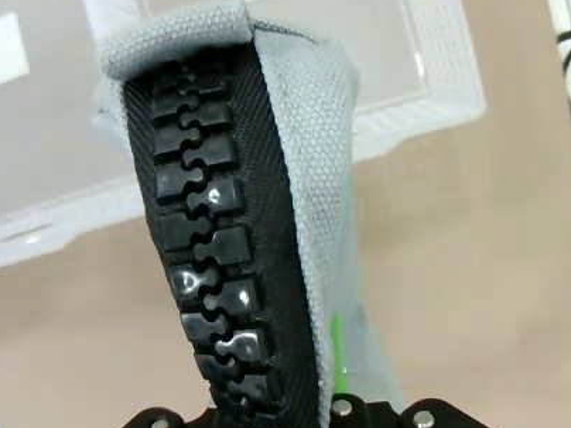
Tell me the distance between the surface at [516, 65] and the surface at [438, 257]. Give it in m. 0.169 m
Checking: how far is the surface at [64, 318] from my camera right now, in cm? 40.7 cm
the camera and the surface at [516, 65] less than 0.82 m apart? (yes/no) yes
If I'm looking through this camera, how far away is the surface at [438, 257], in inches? 16.1 in
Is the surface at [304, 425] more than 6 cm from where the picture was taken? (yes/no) yes
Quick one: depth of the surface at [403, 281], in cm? 41.3 cm
